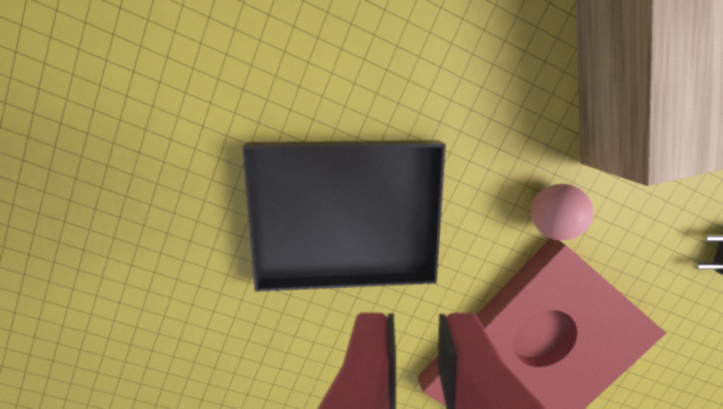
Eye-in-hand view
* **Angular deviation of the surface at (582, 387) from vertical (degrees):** 90
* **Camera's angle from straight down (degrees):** 18
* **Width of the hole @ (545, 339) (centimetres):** 4.2
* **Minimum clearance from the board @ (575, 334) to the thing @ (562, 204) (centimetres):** 0.6
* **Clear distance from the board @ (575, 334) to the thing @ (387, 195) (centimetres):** 4.4
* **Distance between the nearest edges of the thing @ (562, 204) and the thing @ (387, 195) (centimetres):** 5.2
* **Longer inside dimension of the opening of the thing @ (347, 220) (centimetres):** 10.1
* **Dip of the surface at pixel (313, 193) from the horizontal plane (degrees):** 0
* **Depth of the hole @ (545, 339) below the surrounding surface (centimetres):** 1.0
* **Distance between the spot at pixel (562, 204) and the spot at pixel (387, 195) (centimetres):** 9.3
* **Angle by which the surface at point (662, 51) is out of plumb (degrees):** 90
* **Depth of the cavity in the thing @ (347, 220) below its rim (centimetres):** 1.2
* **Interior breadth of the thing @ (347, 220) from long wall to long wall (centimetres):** 7.8
